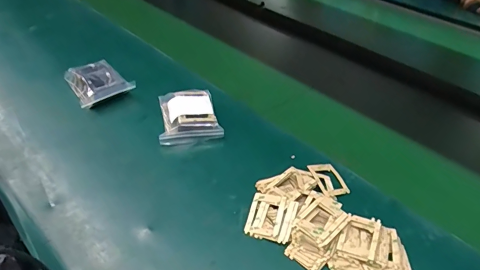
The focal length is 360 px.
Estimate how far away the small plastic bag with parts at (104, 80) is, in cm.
60.7
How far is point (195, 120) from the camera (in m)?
0.529
